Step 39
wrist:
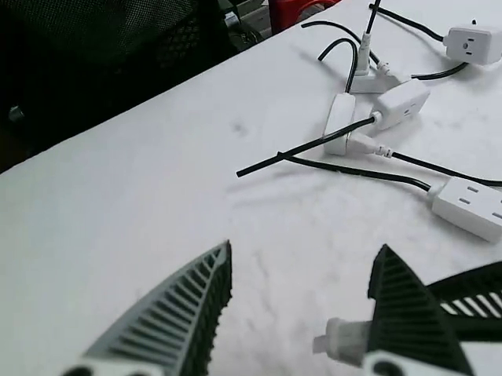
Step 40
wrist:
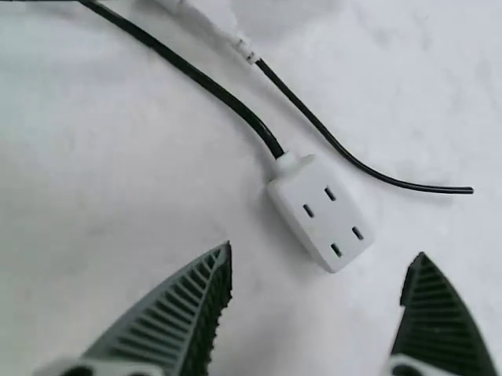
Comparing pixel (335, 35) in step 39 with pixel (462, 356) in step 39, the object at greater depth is pixel (335, 35) in step 39.
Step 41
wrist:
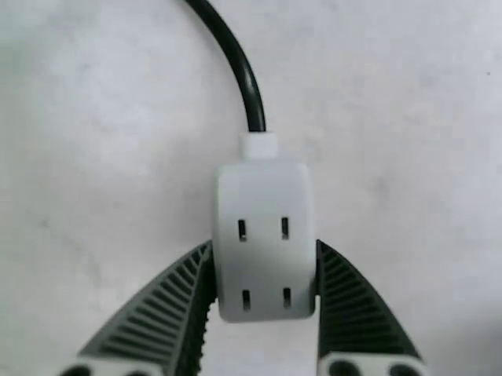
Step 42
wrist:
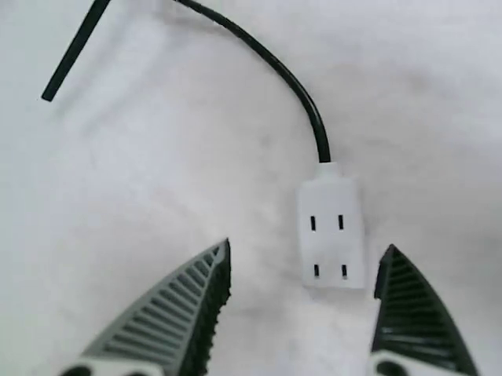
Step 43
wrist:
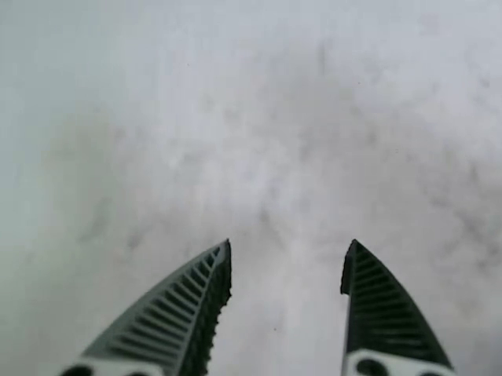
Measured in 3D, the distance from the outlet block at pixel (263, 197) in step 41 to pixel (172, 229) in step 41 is 0.061 m.
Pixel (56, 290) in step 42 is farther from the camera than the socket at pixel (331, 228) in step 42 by 0.036 m.
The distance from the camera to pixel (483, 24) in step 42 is 0.137 m.
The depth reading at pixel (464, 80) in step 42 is 0.142 m.
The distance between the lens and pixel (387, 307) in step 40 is 0.188 m.
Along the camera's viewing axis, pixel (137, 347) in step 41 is 0.081 m out.
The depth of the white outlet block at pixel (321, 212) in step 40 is 0.164 m.
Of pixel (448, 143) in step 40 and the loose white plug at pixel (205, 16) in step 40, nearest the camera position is the loose white plug at pixel (205, 16) in step 40.
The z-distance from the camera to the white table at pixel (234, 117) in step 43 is 0.166 m.
